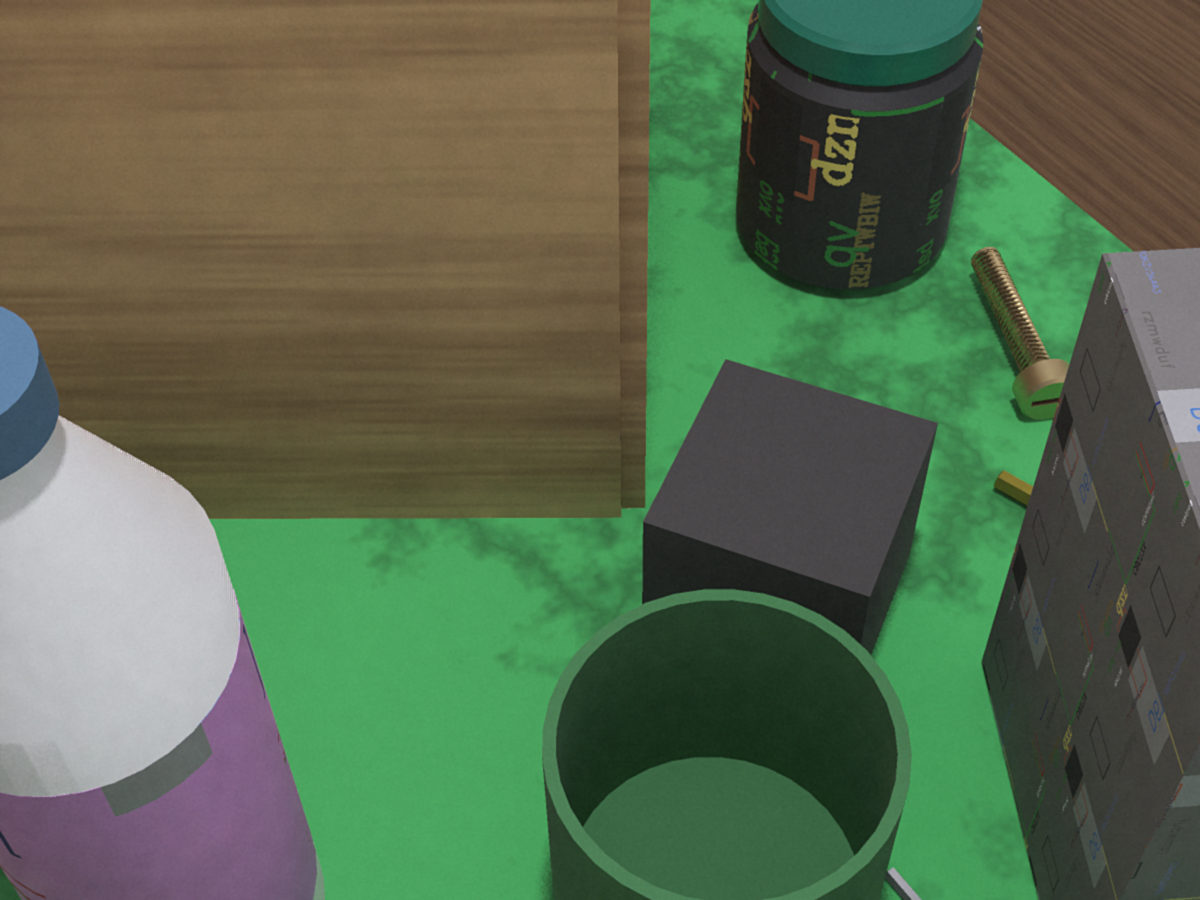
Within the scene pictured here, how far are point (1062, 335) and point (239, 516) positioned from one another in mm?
265

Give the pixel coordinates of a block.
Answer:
(790, 499)

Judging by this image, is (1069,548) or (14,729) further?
(1069,548)

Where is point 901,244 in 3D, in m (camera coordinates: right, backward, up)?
(0.096, -0.547, 0.065)

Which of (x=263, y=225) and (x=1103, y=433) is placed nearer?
(x=1103, y=433)

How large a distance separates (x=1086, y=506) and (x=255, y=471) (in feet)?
0.777

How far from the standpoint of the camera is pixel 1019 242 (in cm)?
57.9

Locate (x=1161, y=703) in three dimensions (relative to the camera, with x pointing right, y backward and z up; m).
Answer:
(0.109, -0.334, -0.049)

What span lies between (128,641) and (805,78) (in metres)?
0.285

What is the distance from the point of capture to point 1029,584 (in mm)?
422

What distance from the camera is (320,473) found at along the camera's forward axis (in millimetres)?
494

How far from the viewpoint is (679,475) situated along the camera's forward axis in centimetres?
44.3

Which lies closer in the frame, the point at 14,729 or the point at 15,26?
the point at 14,729

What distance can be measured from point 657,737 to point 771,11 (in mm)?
213

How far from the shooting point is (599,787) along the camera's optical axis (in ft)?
1.441

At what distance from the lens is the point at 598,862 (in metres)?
0.356

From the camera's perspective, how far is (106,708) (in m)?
0.305

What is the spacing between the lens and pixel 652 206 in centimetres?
59.3
